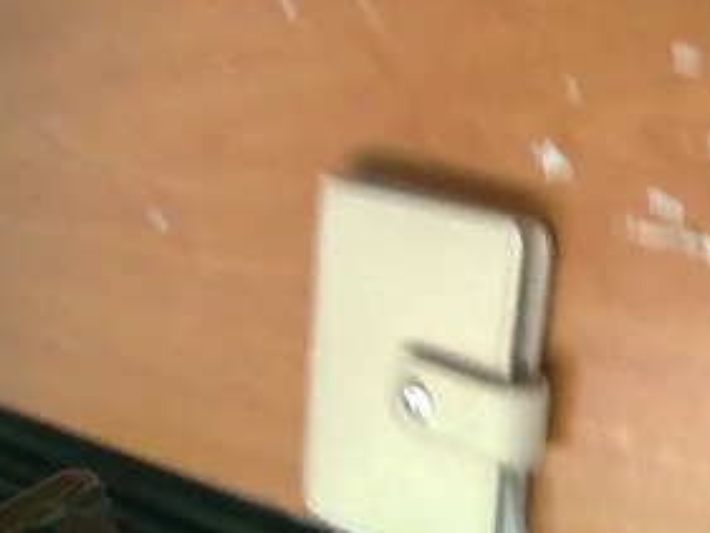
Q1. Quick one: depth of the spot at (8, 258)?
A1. approx. 48.4 cm

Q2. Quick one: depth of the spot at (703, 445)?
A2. approx. 23.6 cm

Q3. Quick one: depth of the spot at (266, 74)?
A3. approx. 33.3 cm

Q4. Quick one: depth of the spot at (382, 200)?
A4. approx. 28.5 cm

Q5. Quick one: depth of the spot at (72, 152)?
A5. approx. 43.0 cm

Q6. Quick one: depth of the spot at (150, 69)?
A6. approx. 38.0 cm

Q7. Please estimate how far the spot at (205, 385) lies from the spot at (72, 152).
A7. approx. 11.9 cm

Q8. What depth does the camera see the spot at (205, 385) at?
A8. approx. 38.5 cm

